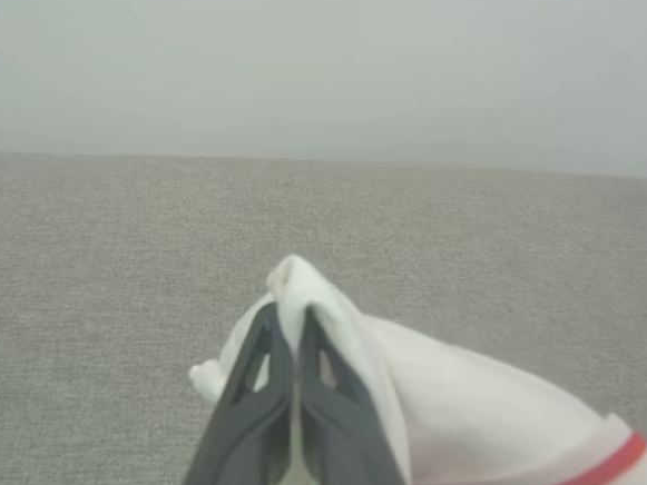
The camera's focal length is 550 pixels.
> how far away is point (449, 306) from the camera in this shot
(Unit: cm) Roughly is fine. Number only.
29
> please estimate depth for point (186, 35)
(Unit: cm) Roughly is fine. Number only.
55
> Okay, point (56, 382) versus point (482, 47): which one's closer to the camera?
point (56, 382)
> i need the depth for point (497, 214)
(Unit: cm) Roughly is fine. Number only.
39
